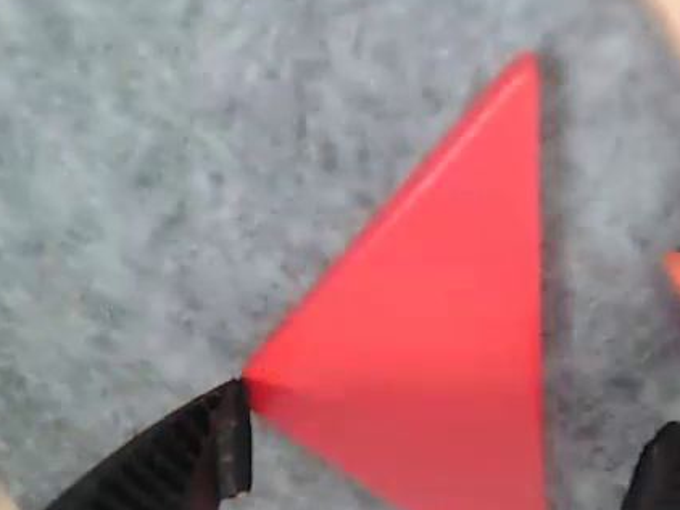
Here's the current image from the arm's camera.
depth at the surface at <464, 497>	12 cm
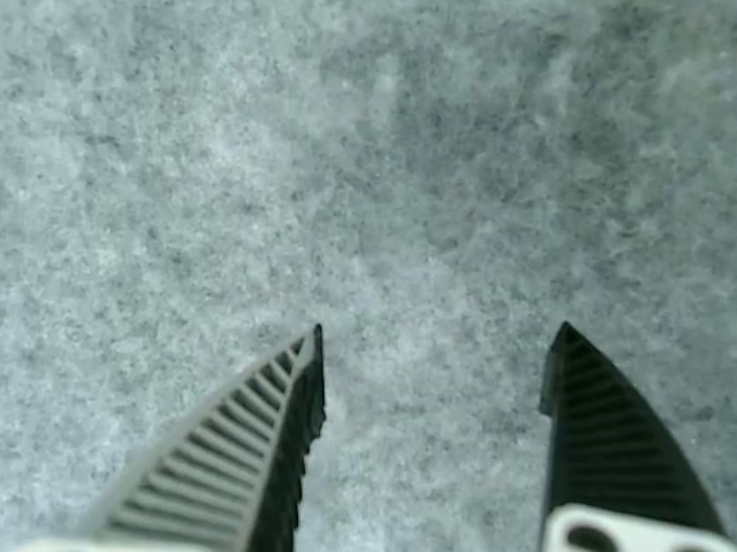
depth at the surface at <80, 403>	16 cm
